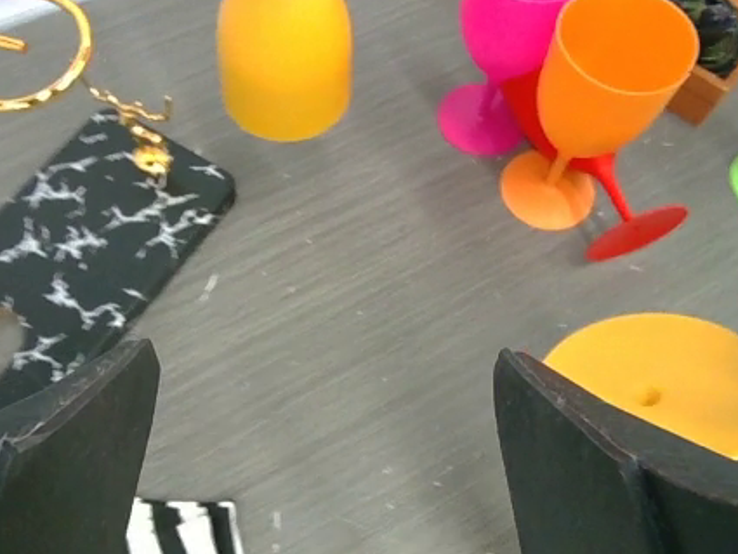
If you measured from the camera, would the point at (388, 174) or the point at (584, 33) be closer?

the point at (584, 33)

What's the range from the camera to the point at (523, 103)?

20.6 in

Please tell me the depth of the point at (184, 42) as seen from the camera.

23.6 in

Find the distance between the point at (391, 211) and the camera.

21.1 in

What is the true 3D distance from the point at (584, 33) to the point at (150, 224)?

12.8 in

Between the point at (388, 174) and the point at (184, 42), how far is it?

8.9 in

Along the viewing direction, how far away is the point at (150, 224)?

19.6 in

How far is the point at (523, 103) located from the point at (226, 539)?

14.7 in

